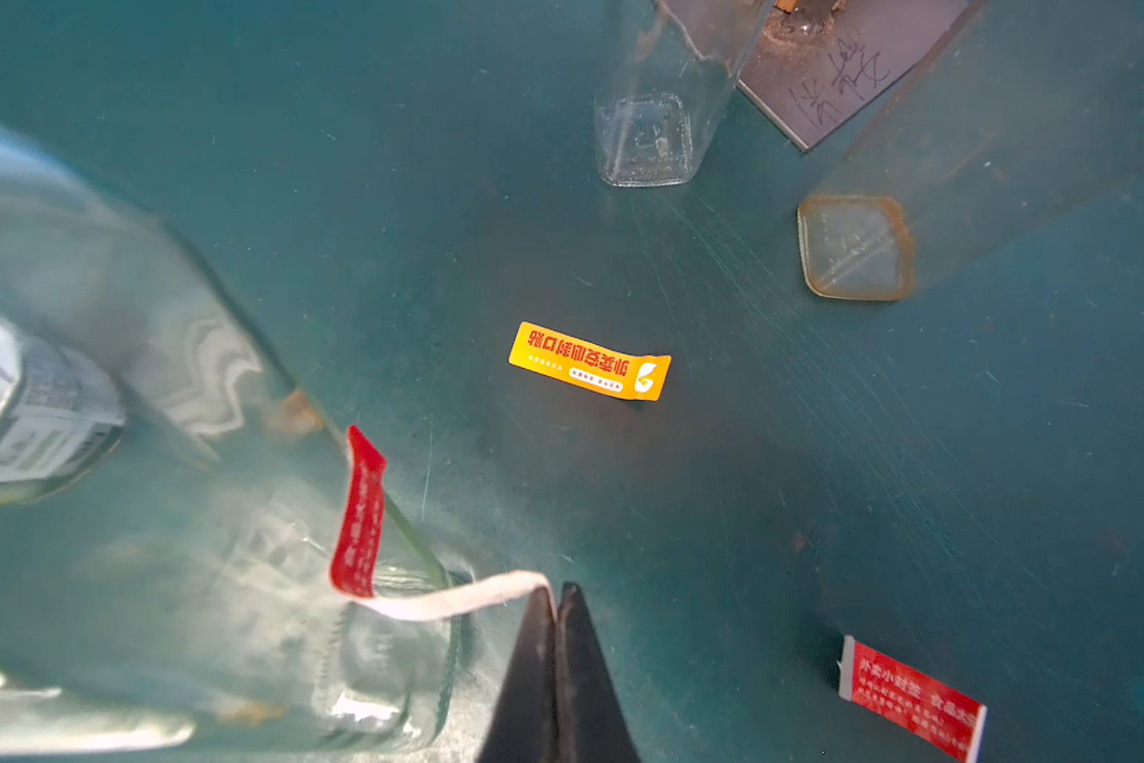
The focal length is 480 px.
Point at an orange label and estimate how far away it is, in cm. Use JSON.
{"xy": [628, 377], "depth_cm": 23.6}
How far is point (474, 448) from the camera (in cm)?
22.9
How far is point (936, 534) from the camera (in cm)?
21.6
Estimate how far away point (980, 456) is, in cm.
22.5
